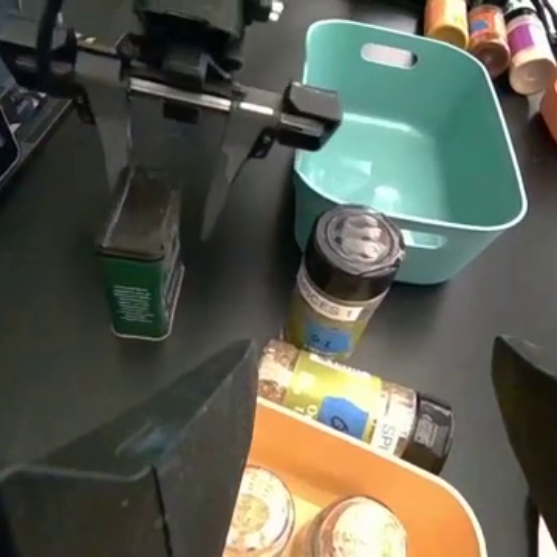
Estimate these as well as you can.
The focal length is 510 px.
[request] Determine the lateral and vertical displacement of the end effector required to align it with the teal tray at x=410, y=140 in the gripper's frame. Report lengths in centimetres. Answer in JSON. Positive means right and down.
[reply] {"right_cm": 6.6, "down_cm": -1.2}
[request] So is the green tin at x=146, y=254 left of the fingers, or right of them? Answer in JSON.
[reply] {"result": "left"}
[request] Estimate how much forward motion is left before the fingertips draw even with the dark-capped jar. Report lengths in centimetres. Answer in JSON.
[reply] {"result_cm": 11.6}
